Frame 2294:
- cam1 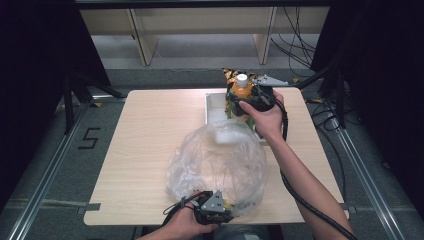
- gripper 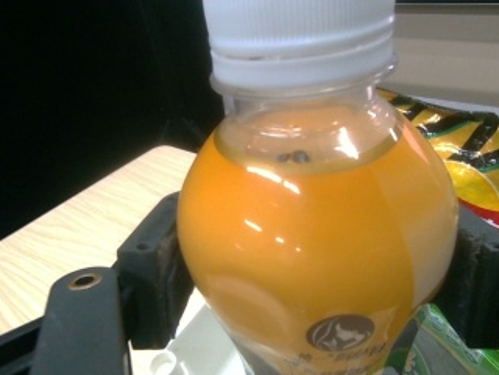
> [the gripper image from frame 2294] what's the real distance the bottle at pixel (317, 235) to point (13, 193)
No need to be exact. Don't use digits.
Fifty-two inches
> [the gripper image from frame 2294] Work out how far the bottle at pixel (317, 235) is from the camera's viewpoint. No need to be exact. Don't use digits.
Two inches
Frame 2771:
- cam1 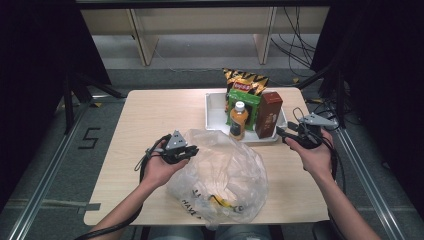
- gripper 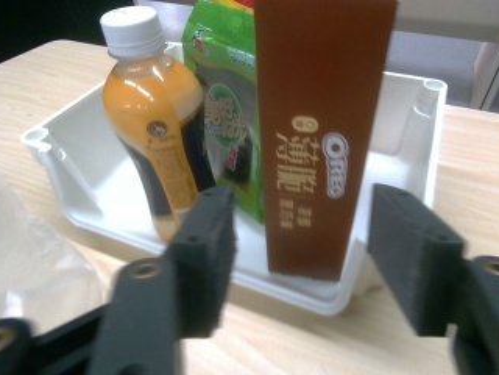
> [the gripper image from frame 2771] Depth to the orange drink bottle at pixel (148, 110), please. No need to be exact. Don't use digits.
Eight inches
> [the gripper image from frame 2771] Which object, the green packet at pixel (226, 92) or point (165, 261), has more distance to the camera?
The green packet at pixel (226, 92)
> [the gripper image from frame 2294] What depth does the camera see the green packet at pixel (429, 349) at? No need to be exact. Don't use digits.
Seven inches
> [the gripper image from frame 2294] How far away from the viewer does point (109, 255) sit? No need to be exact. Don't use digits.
Seventeen inches
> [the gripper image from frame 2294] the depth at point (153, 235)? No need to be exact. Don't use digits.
Three inches
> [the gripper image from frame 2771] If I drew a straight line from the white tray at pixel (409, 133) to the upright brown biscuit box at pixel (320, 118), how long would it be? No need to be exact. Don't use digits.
Eight inches
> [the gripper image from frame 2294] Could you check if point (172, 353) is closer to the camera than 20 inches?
Yes
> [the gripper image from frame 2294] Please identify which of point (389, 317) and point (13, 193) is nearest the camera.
Point (389, 317)
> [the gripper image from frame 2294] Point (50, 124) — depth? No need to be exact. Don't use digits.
Forty-six inches
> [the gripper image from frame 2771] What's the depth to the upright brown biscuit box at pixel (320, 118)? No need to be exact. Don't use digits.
Six inches
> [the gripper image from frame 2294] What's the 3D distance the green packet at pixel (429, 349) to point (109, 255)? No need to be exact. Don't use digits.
Fourteen inches
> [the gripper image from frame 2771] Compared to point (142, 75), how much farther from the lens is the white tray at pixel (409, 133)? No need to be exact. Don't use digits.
Five inches
